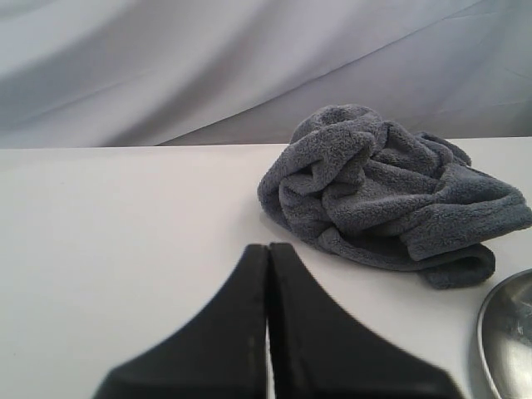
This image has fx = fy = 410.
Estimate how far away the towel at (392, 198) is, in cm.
39.4
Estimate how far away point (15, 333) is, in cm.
35.4
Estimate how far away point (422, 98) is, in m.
1.139
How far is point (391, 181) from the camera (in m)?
0.440
